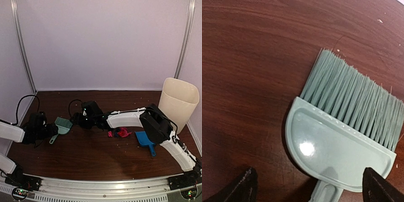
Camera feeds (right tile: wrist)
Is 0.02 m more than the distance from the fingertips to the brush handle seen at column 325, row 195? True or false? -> false
